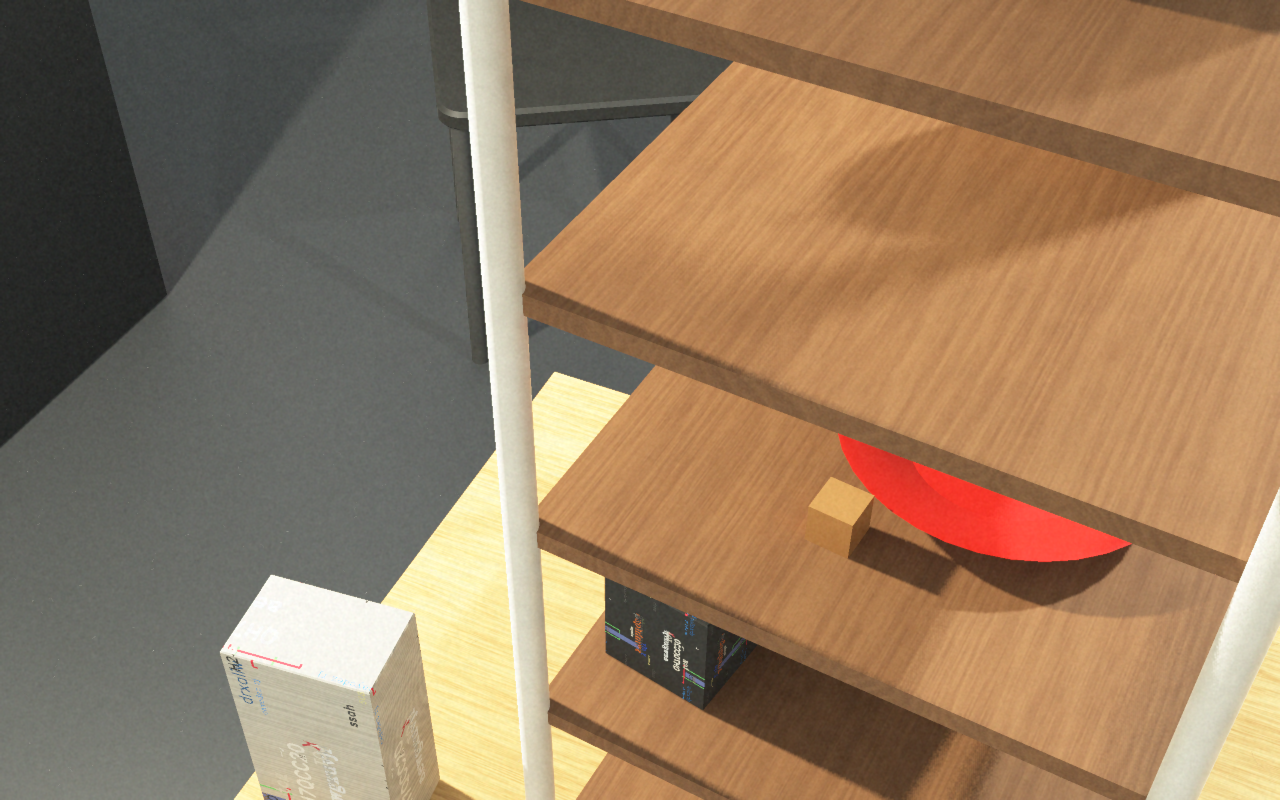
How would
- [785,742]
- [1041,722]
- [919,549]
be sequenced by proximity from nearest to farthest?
1. [1041,722]
2. [919,549]
3. [785,742]

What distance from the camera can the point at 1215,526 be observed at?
0.524 metres

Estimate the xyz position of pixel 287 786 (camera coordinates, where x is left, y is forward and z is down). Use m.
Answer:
(0.216, 0.910, 0.236)

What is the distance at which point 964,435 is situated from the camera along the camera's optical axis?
21.95 inches

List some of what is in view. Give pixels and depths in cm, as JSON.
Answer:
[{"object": "box", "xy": [332, 696], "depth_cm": 82.4}]

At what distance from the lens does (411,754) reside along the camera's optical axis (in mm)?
900

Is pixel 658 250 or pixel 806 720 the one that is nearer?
pixel 658 250

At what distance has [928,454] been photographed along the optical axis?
21.93 inches

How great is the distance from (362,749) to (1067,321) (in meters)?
0.474

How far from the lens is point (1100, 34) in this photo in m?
0.486

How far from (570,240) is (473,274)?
160.6 centimetres

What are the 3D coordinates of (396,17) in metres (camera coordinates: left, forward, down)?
(0.519, 3.174, -0.816)

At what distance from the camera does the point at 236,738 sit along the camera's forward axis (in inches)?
72.37

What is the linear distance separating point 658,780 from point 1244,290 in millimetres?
502

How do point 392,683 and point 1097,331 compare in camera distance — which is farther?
point 392,683

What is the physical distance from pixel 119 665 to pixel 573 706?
1.282 metres

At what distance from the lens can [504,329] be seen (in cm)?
62.5

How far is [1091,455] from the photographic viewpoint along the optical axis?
0.550 meters
